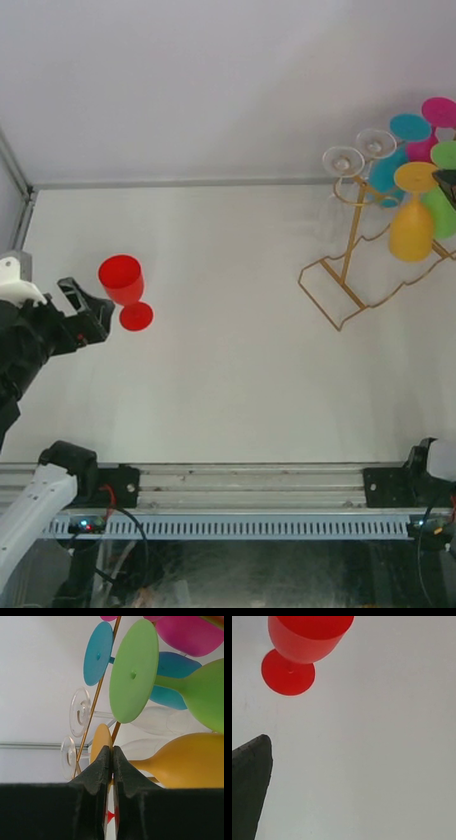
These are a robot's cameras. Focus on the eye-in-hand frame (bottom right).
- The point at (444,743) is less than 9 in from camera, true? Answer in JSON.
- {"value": false}
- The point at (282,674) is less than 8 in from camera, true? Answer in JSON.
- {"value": false}
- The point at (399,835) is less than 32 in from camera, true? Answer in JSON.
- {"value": true}
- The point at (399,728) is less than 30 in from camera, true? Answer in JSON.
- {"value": true}
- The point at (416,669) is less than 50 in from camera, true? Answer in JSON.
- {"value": true}
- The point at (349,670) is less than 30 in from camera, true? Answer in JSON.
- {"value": true}
